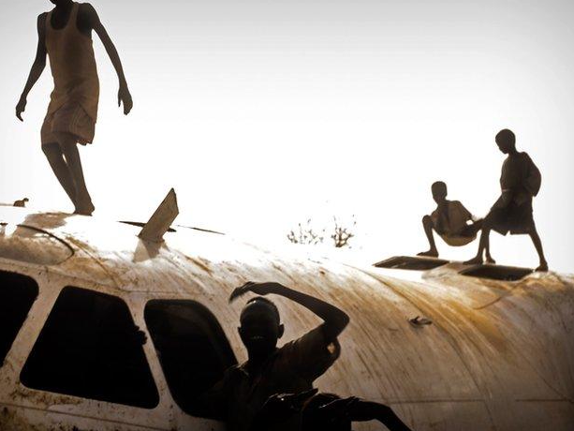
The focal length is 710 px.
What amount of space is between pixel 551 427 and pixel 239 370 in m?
3.93

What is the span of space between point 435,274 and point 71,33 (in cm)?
562

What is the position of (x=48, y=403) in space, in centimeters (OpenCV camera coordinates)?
(-116, 91, 341)

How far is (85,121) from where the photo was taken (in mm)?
6508

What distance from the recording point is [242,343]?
4.44 metres

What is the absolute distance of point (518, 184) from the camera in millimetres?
11208

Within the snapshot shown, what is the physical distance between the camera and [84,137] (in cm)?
646

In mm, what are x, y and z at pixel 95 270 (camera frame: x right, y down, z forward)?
(-1141, 326, 4176)

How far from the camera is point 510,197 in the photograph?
1117 cm

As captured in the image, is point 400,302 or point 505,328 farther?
point 505,328

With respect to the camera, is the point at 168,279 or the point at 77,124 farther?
the point at 77,124

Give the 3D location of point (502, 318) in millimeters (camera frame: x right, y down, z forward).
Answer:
(2310, 1101, 7683)

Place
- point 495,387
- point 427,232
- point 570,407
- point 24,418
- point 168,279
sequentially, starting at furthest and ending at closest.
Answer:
point 427,232 → point 570,407 → point 495,387 → point 168,279 → point 24,418

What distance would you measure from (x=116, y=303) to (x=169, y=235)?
4.75 ft

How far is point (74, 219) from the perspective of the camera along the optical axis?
17.1 ft

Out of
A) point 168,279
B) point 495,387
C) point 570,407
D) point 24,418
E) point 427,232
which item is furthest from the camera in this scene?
point 427,232

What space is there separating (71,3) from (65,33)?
31cm

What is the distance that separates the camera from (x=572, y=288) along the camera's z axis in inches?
357

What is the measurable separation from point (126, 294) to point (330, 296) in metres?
1.97

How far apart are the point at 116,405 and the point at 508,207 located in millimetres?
8834

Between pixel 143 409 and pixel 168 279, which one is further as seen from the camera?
pixel 168 279

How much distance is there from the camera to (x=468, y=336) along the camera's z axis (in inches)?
256

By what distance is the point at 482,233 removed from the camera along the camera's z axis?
1124 centimetres
